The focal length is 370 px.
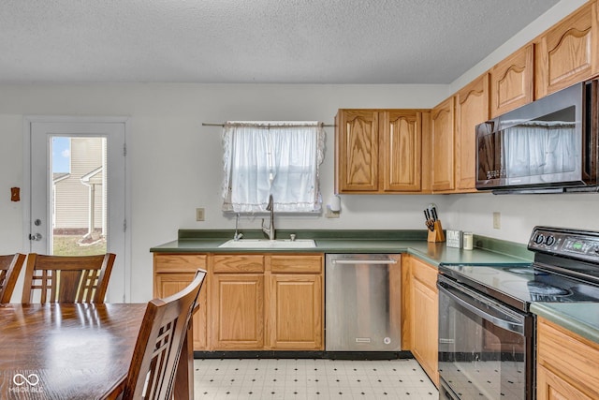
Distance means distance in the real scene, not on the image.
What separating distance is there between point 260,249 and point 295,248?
0.26 m

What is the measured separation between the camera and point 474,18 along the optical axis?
2.14 m

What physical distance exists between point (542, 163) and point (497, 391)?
950mm

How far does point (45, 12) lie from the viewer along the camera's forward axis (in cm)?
207

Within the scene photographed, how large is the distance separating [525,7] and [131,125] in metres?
3.06

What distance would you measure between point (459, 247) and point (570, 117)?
4.89 ft

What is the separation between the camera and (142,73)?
305cm

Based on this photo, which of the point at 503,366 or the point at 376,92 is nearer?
the point at 503,366

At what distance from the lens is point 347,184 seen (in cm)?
299

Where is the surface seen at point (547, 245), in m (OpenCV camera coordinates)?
(1.25, 0.23, 1.85)

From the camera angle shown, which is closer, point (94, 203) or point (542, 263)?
point (542, 263)

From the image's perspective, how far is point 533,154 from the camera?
1589 millimetres

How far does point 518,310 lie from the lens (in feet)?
4.49

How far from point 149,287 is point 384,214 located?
2.22 metres

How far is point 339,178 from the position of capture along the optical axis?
3014 mm

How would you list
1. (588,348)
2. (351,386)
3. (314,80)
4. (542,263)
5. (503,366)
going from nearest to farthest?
(588,348)
(503,366)
(542,263)
(351,386)
(314,80)

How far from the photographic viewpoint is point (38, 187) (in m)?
3.30

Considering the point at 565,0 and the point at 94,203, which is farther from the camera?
the point at 94,203

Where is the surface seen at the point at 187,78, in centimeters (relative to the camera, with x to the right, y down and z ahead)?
(-96, -104, 316)

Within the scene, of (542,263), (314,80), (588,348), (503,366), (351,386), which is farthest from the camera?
(314,80)

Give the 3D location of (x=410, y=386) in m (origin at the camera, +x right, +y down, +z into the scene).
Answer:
(0.72, 1.21, 2.39)

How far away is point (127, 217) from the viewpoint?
3311mm

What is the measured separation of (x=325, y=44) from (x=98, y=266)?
75.6 inches
